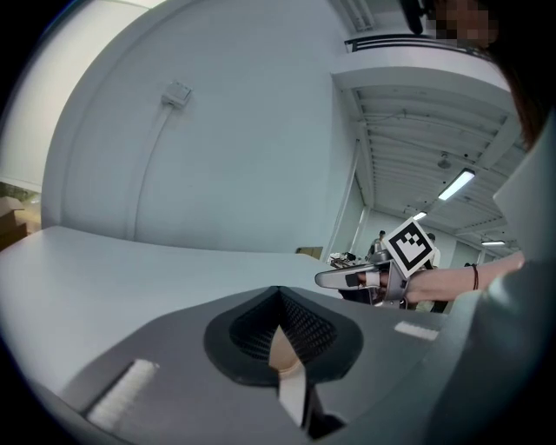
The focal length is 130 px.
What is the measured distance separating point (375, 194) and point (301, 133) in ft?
14.256

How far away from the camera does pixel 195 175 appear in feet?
1.387

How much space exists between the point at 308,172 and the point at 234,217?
66.0 centimetres

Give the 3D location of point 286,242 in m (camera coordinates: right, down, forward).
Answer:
(0.069, 0.160, 0.977)

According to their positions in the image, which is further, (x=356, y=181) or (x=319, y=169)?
(x=356, y=181)

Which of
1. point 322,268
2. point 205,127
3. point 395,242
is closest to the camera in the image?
point 395,242

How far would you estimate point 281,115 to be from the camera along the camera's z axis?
0.607 m

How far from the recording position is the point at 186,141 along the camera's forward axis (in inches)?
14.21

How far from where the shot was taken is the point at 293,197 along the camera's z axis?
0.886 meters

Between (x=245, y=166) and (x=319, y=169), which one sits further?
(x=319, y=169)

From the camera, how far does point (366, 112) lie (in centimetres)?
127.3

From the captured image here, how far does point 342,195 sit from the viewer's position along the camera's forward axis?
1.715 meters

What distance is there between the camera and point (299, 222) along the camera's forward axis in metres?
1.033

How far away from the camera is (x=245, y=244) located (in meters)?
0.690

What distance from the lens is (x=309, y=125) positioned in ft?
2.610

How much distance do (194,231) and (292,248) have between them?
2.523ft

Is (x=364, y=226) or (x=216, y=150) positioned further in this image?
(x=364, y=226)

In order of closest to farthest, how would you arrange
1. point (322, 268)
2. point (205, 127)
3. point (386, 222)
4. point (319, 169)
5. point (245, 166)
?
point (205, 127) → point (245, 166) → point (322, 268) → point (319, 169) → point (386, 222)

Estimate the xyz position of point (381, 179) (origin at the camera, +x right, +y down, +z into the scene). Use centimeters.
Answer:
(270.0, -109.5, 276.3)

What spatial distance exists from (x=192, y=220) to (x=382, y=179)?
3.958 metres

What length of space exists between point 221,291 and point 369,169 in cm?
324.1

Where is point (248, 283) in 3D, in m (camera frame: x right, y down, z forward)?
(-0.082, 0.182, 0.358)

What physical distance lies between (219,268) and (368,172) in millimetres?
3254
